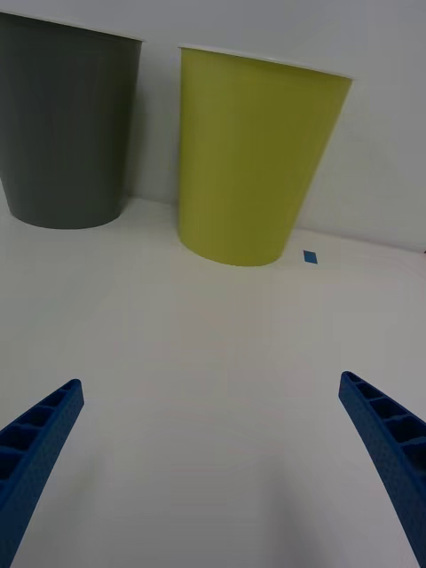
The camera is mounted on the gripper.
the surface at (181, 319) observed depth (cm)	34.6
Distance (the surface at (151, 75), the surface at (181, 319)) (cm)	38.1
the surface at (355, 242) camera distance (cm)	60.2
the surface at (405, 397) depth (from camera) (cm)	30.6
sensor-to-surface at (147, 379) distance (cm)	27.7
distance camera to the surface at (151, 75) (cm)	50.6
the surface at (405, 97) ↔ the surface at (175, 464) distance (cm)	55.3
